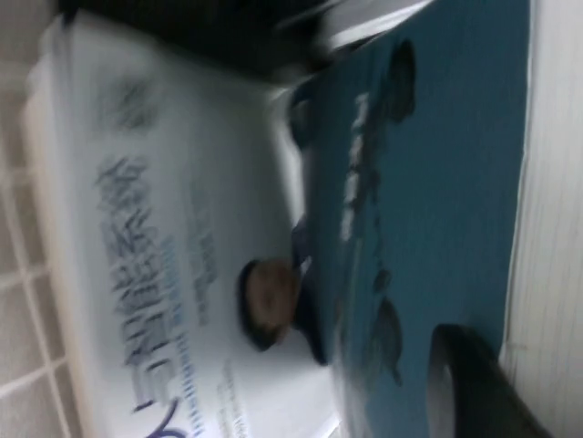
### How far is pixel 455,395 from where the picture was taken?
8.3 cm

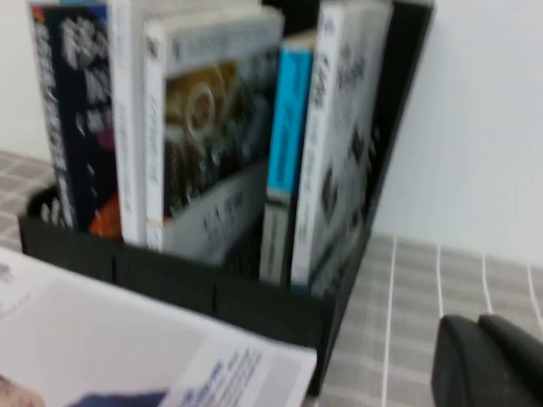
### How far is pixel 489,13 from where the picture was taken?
49.7 cm

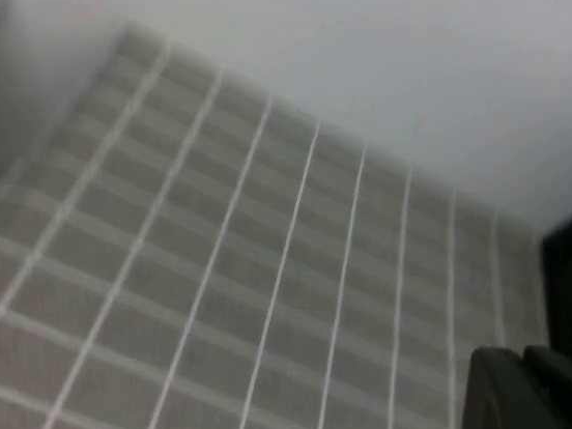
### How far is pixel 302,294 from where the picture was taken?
43.2 cm

